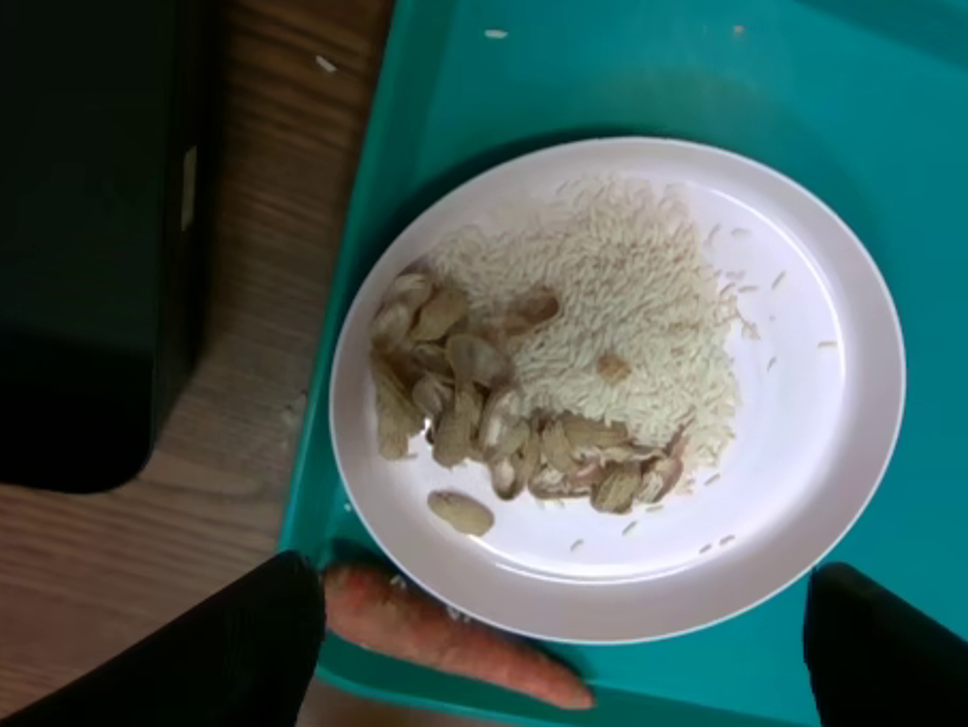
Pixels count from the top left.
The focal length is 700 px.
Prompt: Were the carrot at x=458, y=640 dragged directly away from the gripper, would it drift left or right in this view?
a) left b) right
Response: a

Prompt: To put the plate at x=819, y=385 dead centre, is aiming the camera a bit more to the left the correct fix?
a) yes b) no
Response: b

